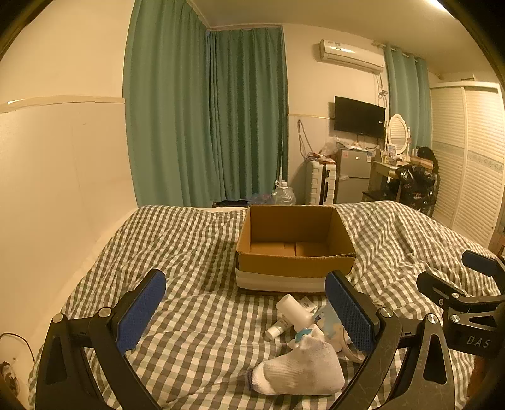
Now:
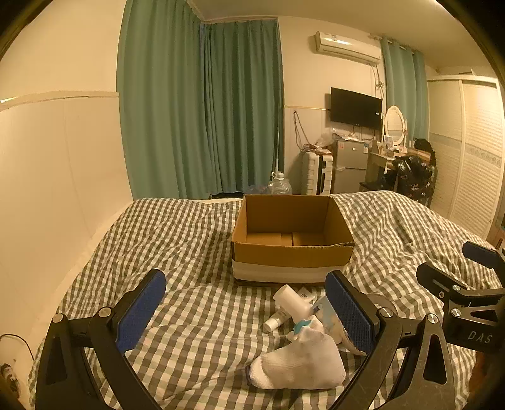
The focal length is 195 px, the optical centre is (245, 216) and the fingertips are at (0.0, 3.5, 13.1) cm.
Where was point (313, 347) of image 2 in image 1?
[314, 355]
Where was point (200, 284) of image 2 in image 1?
[204, 291]
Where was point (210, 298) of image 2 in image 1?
[214, 306]
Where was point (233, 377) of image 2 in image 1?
[235, 382]
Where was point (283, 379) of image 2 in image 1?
[284, 385]
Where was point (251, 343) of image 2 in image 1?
[253, 350]
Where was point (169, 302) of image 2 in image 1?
[174, 309]
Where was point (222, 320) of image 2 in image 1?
[225, 327]
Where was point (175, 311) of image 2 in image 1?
[179, 318]
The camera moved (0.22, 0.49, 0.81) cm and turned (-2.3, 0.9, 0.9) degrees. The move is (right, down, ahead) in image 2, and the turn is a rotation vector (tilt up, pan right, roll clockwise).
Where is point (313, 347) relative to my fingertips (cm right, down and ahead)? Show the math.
In image 1: (314, 355)
Lens distortion: too large to triangulate
Depth by eye ~ 15.3 cm
Right of the camera ~ 6.8 cm
Down from the camera ~ 13.1 cm
From the fingertips = (right, down, depth) - fingertips = (6.8, 13.1, 15.3) - (0.0, 3.5, 13.1) = (6.8, 9.6, 2.2) cm
Is that point where the fingertips would close? no
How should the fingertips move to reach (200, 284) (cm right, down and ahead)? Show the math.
In image 1: (204, 291)
Lens distortion: small
Corrected for the turn = (204, 291) rotated by (2.3, -0.9, -0.9) degrees = (203, 283)
Disparity in x = 203 - 200 = 3 px, too small to triangulate
Depth by eye ~ 35.7 cm
Right of the camera ~ -8.6 cm
Down from the camera ~ 13.1 cm
From the fingertips = (right, down, depth) - fingertips = (-8.6, 13.1, 35.7) - (0.0, 3.5, 13.1) = (-8.6, 9.6, 22.6) cm
Is that point where the fingertips would close? no
